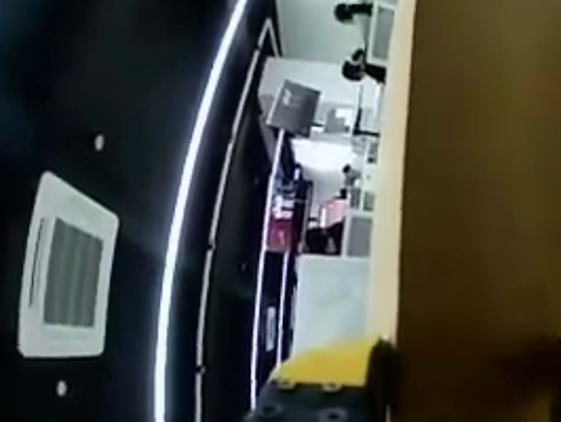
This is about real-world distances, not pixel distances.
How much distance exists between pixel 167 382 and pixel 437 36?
478.4cm

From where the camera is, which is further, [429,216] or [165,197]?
[165,197]

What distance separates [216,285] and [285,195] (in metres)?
2.42

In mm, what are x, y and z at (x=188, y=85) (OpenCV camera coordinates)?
(-949, -1145, 4184)

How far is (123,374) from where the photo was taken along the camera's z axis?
10.798 feet

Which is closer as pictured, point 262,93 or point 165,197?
point 165,197

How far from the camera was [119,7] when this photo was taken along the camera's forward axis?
2966mm

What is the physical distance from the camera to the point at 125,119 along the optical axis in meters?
3.31

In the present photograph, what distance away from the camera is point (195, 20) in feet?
13.26

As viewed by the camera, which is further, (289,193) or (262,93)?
(262,93)

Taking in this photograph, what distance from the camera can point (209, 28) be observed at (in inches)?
171.48

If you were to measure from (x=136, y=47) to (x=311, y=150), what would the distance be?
10.579ft

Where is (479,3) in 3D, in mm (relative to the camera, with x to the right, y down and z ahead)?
(66, -73, 131)

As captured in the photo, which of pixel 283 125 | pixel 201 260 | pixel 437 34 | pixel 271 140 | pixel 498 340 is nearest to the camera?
pixel 498 340

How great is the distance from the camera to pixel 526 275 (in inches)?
4.36

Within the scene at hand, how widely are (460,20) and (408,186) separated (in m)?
0.06

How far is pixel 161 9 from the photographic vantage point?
3497 mm

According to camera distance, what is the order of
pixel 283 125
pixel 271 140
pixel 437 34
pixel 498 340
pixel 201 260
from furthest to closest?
pixel 271 140 > pixel 201 260 > pixel 283 125 > pixel 437 34 > pixel 498 340

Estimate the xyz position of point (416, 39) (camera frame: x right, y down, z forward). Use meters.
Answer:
(0.041, -0.054, 0.127)

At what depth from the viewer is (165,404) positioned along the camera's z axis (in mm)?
4084

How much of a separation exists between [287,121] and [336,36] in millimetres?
3416

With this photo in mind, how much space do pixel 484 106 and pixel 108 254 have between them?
3.04 meters

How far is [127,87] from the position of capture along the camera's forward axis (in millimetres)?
3283
